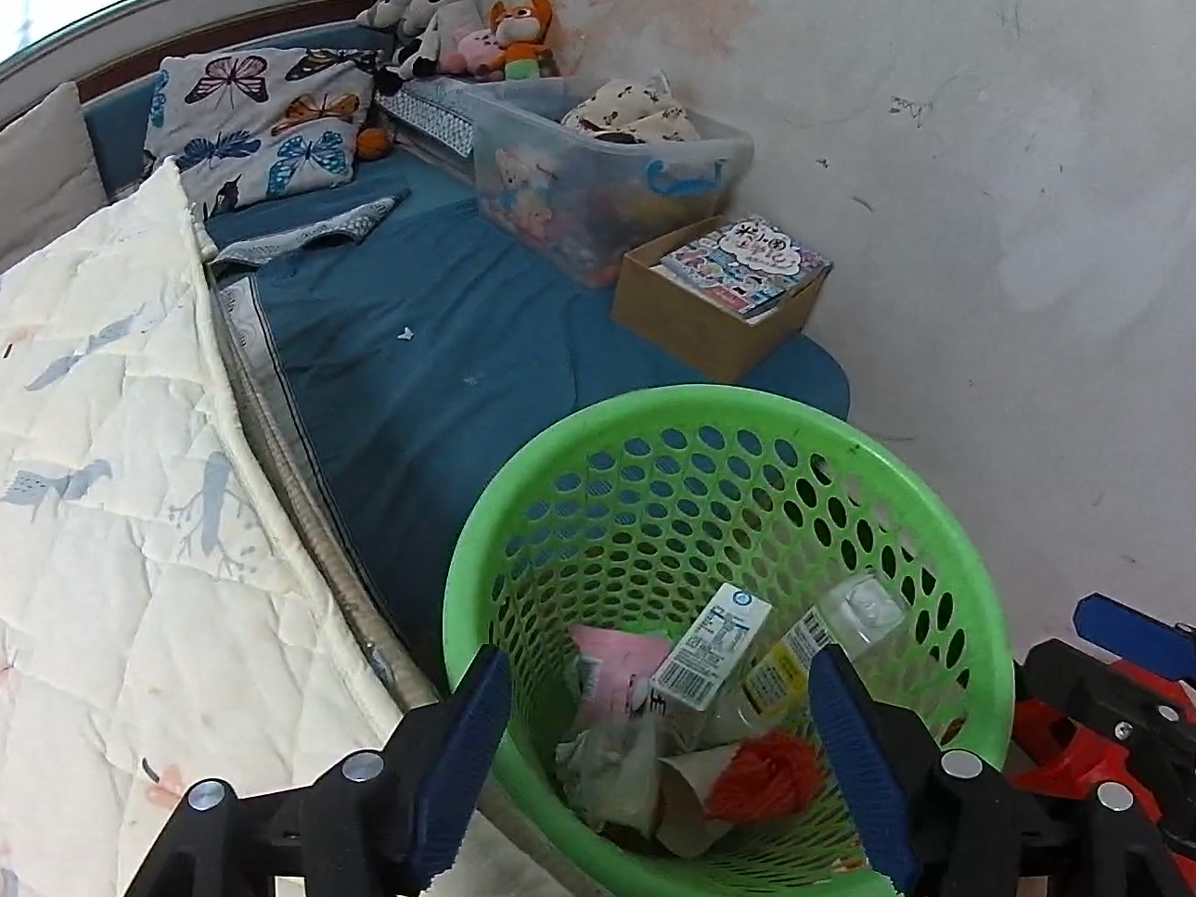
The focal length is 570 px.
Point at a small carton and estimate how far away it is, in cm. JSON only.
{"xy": [714, 646], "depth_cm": 37.6}
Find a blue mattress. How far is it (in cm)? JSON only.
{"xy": [435, 352], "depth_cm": 67.7}
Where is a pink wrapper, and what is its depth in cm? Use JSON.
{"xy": [614, 649], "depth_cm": 37.6}
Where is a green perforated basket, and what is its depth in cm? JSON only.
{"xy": [564, 474], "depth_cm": 27.9}
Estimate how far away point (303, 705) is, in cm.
14.0
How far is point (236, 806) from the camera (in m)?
0.06
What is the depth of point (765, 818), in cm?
33.6
